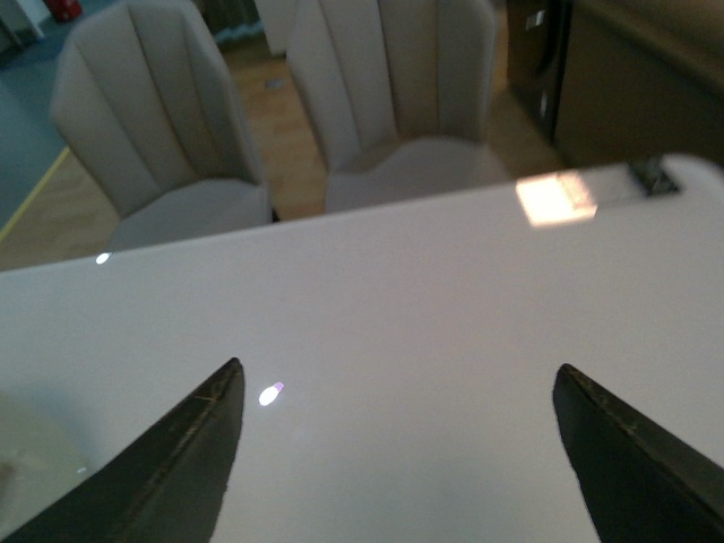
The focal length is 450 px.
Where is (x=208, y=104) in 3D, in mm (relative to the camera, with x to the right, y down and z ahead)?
(-365, -410, 1066)

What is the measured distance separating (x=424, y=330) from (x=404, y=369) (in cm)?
5.3

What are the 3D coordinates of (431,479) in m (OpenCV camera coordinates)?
(0.058, 0.169, 0.375)

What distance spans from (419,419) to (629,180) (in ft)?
1.420

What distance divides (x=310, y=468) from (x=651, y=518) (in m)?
0.366

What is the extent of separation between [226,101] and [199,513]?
1.110 m

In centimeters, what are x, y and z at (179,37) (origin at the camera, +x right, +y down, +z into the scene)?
(-41.4, -54.1, 101.0)

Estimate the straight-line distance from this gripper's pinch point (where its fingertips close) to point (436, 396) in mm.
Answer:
350

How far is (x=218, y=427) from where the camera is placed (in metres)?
0.083

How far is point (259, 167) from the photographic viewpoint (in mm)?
1182

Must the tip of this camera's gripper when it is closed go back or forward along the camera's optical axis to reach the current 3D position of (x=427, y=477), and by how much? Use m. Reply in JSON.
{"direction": "forward", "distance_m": 0.276}

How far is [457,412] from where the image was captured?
0.416 meters

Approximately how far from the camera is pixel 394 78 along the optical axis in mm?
1067

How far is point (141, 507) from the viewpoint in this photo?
0.200ft

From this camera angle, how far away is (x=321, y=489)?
38.4 cm

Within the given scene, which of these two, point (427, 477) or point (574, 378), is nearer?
point (574, 378)

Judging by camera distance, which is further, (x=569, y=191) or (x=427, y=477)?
(x=569, y=191)

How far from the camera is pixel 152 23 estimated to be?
1006 mm

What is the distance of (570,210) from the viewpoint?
1.883ft

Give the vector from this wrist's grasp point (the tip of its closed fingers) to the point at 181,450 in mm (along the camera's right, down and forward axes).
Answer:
(-37, 5, -29)

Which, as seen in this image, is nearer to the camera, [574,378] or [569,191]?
[574,378]

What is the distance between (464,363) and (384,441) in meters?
0.113

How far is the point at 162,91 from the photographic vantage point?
107.8cm

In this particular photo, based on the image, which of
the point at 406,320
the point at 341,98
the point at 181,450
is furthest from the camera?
the point at 341,98

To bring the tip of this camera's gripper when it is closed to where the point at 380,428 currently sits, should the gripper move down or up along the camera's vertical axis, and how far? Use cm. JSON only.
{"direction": "down", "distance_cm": 11.8}

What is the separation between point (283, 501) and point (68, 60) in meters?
1.115

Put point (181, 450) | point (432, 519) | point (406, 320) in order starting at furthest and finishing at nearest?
point (406, 320) > point (432, 519) > point (181, 450)
